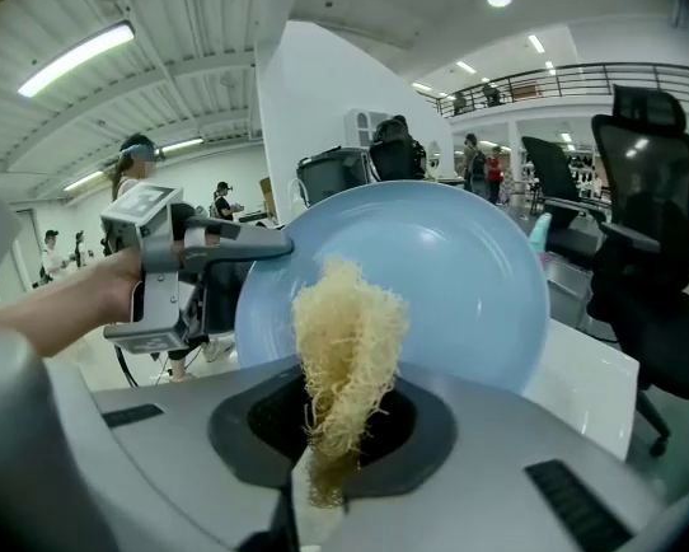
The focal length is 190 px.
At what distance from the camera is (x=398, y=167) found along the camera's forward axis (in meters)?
1.179

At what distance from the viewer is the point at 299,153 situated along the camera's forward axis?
5.741 feet

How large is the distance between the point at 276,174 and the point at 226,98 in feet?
7.884

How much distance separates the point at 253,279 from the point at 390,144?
132.4 centimetres

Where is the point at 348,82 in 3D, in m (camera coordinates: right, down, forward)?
(0.083, -2.815, 2.016)

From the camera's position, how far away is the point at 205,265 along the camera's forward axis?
0.152m

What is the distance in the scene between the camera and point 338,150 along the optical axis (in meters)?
1.342

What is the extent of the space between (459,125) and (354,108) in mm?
4158

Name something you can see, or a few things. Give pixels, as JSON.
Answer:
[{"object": "black office chair", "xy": [662, 253]}, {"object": "sponge", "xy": [345, 336]}]

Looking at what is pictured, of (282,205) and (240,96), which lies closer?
(282,205)

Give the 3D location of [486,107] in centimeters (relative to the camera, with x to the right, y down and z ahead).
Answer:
(378.2, -430.4, 326.4)

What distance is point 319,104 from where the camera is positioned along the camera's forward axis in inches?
75.43

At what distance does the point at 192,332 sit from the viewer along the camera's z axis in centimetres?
14.7

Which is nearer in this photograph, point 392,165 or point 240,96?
point 392,165

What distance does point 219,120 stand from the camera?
2.534m

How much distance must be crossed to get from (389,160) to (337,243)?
1.302 metres

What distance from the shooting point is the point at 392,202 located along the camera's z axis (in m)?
0.204
